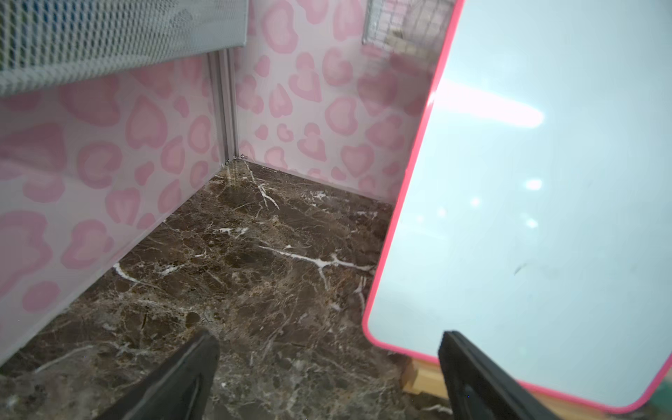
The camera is 28.8cm above the counter.
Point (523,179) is 21.3cm above the counter.
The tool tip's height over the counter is 19.0cm.
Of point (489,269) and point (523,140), point (489,269) is lower.
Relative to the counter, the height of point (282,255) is 0.0cm.
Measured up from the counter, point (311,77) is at 18.4cm.
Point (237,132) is 4.3cm above the counter.
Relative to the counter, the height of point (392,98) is 18.5cm.
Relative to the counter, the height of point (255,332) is 0.0cm.
